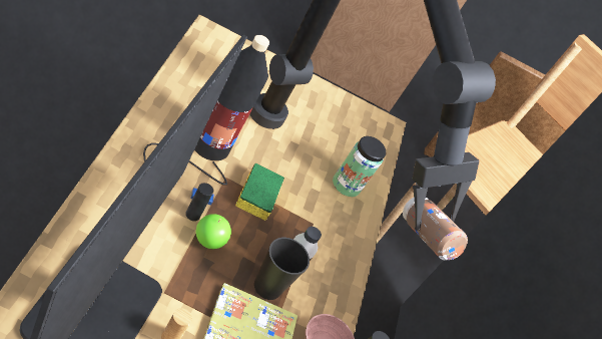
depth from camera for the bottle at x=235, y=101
About 152 centimeters.

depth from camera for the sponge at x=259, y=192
About 159 centimeters.

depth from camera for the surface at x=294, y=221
About 162 centimeters.

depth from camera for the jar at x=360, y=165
About 166 centimeters.

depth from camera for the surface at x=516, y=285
About 177 centimeters.

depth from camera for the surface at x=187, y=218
About 151 centimeters.

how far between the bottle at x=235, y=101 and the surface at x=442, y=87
About 46 centimeters.

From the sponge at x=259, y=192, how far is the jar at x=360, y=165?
About 23 centimeters.

